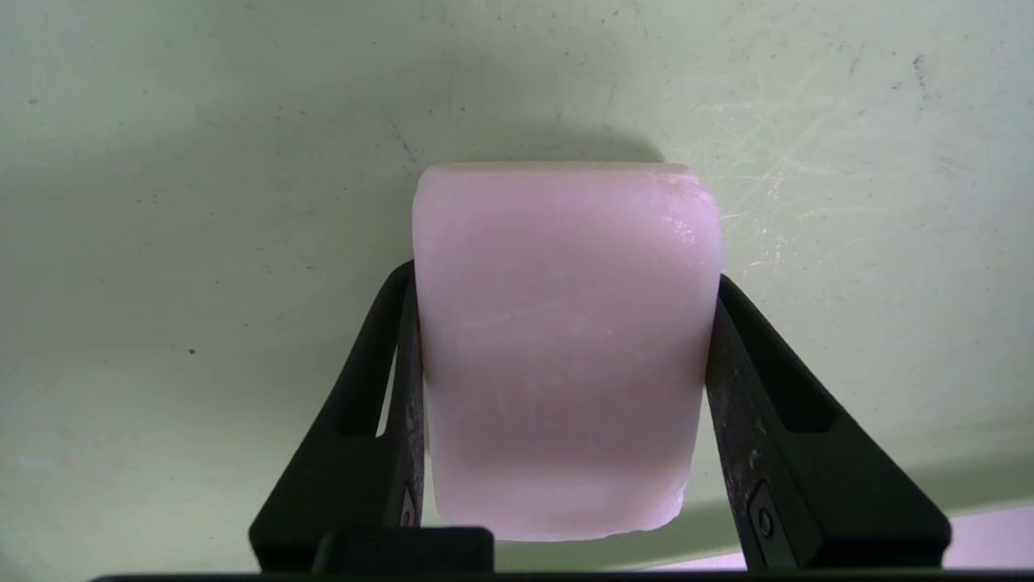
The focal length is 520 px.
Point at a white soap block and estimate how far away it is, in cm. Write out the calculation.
Pixel: (569, 249)
Edges: (423, 351), (707, 351)
Apparent size = 707 - 423 = 284 px
Actual size ≈ 5.9 cm
Distance from the camera = focal length × actual size / apparent size = 520 × 5.9 / 284 = 10.8 cm
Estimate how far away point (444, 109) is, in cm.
11.2
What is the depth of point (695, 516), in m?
0.153
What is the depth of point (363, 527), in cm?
6.8
